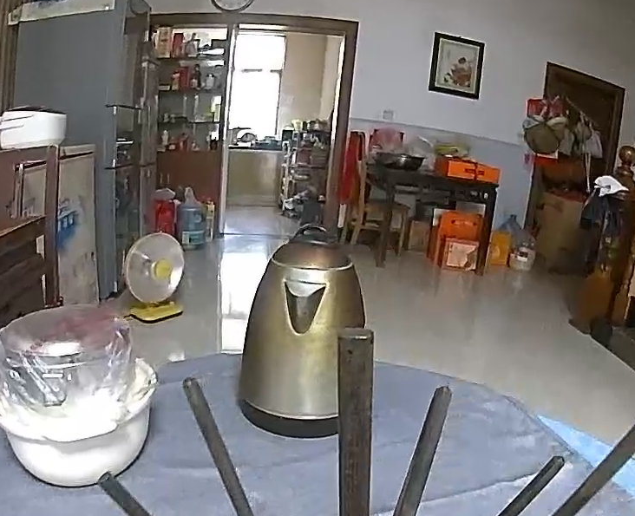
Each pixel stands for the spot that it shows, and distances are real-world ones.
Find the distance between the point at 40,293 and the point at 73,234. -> 1429 millimeters
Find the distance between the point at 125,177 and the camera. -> 3027 millimeters
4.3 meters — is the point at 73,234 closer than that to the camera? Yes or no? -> yes
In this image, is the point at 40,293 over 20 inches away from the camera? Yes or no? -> yes
